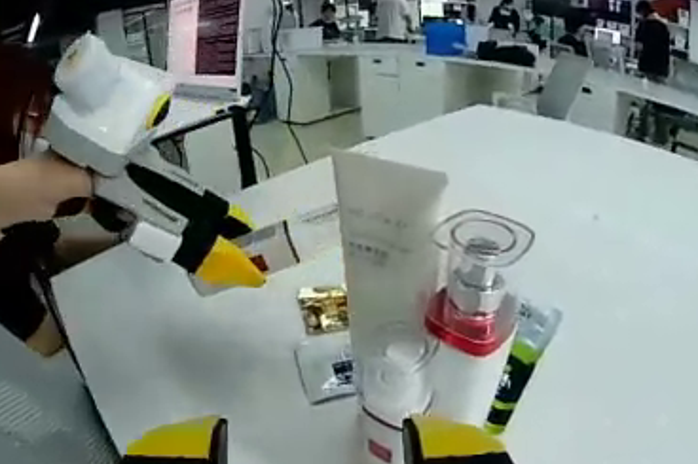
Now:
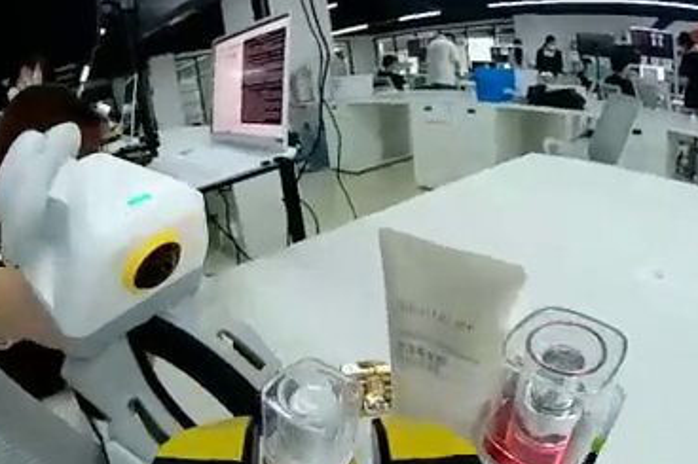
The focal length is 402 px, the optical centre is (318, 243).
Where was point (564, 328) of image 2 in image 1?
[485, 224]
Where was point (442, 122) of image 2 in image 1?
[391, 74]
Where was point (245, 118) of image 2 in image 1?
[199, 69]
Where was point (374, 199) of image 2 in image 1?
[322, 147]
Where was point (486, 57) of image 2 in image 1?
[438, 13]
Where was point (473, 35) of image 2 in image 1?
out of view
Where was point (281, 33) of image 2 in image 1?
out of view
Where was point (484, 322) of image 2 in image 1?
[418, 220]
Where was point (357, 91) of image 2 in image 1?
[307, 43]
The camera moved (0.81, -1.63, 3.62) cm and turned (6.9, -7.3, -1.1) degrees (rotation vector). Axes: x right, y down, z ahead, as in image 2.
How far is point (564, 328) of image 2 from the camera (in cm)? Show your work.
In image 1: (485, 224)
Lens distortion: too large to triangulate
Depth by eye ≈ 11.3 cm
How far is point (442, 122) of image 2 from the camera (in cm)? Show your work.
In image 1: (391, 74)
Lens distortion: too large to triangulate
Depth by eye ≈ 267.6 cm
